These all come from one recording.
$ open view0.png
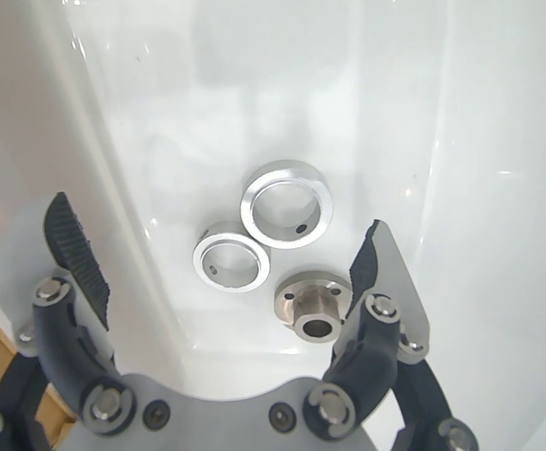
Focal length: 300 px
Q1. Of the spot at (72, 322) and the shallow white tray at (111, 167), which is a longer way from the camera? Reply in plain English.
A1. That would be the shallow white tray at (111, 167).

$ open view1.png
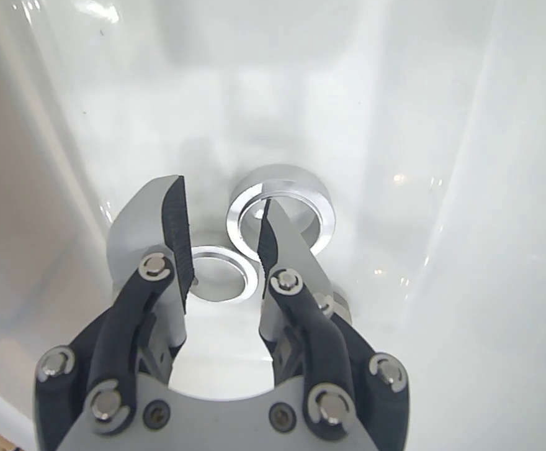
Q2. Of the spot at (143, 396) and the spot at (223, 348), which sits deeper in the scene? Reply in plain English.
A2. Looks like the spot at (223, 348).

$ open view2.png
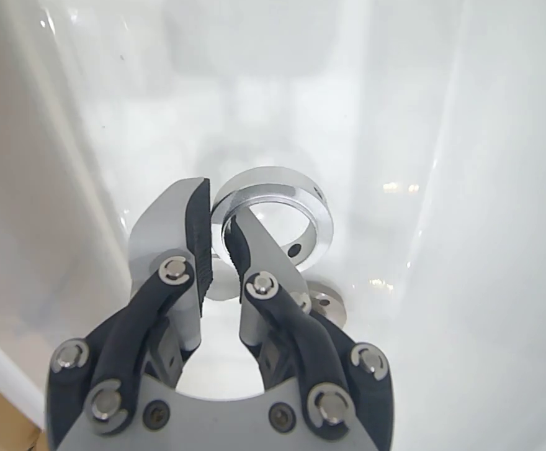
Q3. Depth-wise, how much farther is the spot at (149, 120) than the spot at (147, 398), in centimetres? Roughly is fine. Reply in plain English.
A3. 7 cm farther.

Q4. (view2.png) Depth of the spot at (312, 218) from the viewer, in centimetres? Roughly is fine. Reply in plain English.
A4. Close to 13 cm.

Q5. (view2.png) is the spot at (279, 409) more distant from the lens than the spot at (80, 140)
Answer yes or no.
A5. no

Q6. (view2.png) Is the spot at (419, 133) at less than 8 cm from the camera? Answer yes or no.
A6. no

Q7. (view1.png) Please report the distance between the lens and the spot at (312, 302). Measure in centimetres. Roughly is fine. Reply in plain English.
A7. It's 9 cm away.

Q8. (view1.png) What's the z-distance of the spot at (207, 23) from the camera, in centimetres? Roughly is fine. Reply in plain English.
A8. Depth: 10 cm.

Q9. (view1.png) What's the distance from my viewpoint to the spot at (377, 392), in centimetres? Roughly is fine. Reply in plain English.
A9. Estimated at 7 cm.

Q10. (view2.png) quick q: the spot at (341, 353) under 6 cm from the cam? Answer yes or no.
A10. no

